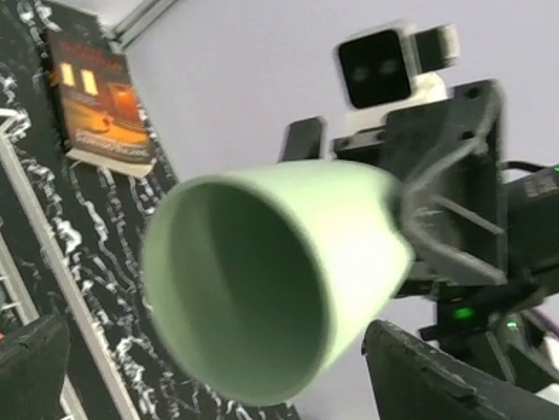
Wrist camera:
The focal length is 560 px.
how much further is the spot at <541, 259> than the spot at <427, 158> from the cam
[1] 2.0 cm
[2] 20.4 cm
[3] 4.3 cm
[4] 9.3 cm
4

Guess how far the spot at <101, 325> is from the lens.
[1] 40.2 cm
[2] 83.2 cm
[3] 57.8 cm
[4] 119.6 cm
3

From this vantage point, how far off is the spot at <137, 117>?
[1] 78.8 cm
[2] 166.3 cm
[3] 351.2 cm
1

